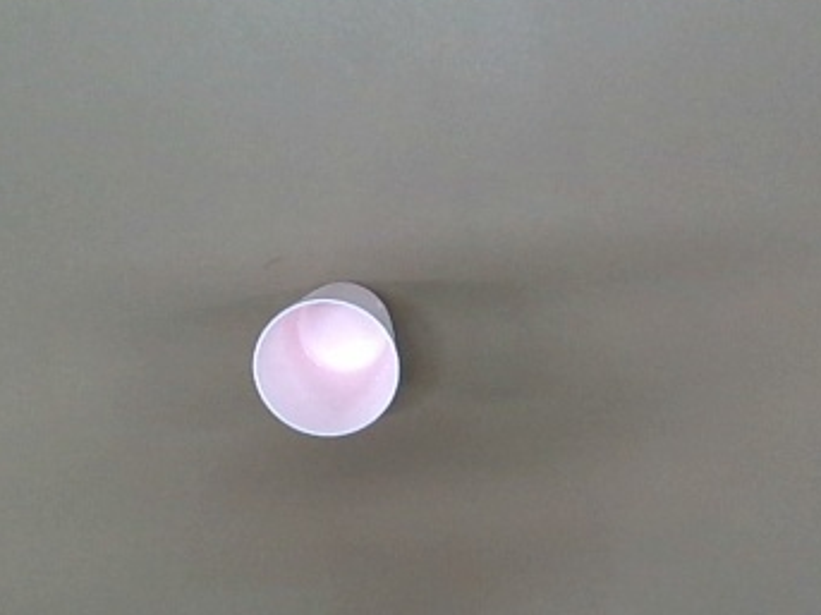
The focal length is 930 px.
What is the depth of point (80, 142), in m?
0.524
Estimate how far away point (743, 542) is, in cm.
62.7
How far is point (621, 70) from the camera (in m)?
0.529
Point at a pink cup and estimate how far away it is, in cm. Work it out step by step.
Position in the image: (324, 362)
Opposite edges: (252, 367), (398, 367)
Apparent size = 398 - 252 = 146 px
Actual size ≈ 7.9 cm
Distance from the camera = focal length * actual size / apparent size = 930 * 7.9 / 146 = 50.3 cm
